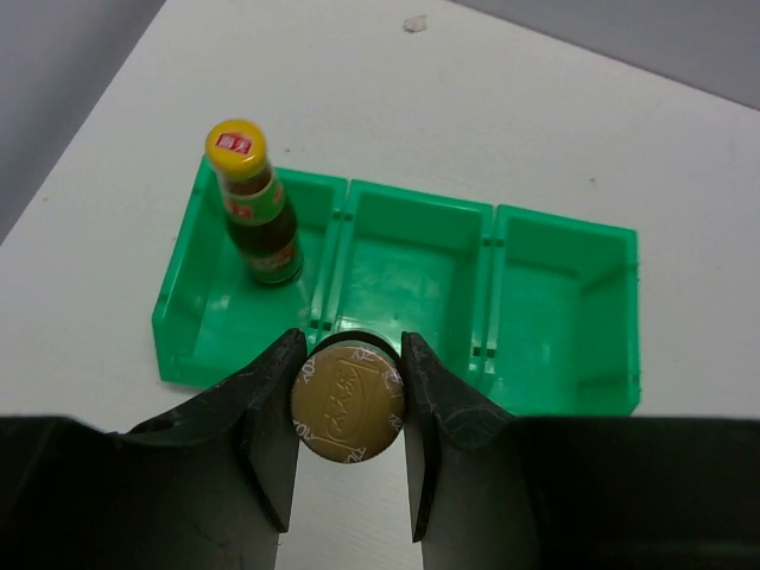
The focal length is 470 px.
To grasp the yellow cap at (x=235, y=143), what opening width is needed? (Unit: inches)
The yellow cap at (x=235, y=143): about 1.3 inches.
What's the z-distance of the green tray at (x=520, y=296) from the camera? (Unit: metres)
The camera is 0.440 metres from the green tray at (x=520, y=296).
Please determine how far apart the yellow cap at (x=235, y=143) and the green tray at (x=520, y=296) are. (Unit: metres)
Roughly 0.298 metres.
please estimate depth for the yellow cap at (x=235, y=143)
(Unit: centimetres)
About 25.1 centimetres from the camera.
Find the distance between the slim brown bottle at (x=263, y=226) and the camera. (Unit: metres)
About 0.309 metres from the camera.
